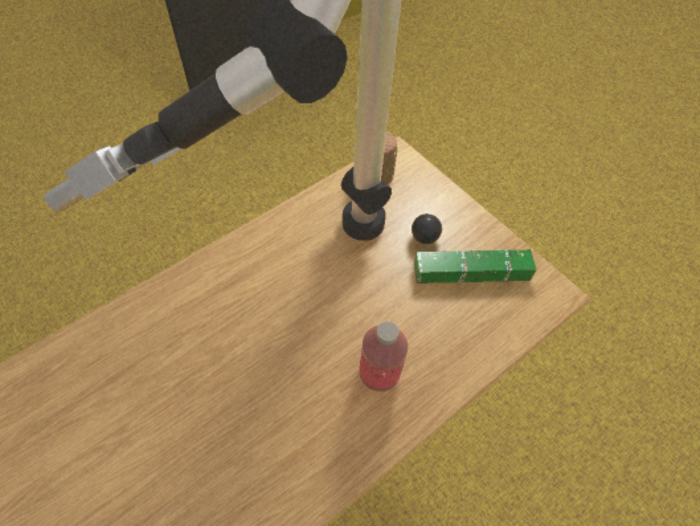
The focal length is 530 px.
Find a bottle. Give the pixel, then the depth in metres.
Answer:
(383, 357), 0.745 metres

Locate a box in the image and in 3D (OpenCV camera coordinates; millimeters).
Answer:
[474, 266], at (216, 7, 927)

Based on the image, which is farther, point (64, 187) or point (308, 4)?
point (64, 187)

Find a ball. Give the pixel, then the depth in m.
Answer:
(426, 228), 0.953 m

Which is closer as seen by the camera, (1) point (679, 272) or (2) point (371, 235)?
(2) point (371, 235)

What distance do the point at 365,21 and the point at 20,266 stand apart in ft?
5.810

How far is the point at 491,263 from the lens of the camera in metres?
0.932

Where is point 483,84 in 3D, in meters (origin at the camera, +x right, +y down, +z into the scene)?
(0.632, -0.845, 2.514)

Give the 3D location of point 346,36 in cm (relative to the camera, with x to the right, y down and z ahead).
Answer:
(-2.1, -116.0, 269.8)

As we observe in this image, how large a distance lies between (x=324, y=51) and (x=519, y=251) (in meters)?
0.629

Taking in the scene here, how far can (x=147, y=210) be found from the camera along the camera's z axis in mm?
2048

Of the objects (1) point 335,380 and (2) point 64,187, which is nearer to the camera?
(2) point 64,187

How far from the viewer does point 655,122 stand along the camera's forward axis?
7.860 feet

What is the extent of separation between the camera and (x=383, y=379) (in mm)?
793

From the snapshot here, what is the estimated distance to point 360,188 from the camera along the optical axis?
2.948ft

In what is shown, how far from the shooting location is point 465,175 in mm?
2192

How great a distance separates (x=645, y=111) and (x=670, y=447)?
1.528 m

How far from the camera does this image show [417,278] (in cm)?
93.4

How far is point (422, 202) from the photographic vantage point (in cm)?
105.3

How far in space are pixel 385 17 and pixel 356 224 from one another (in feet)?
1.333
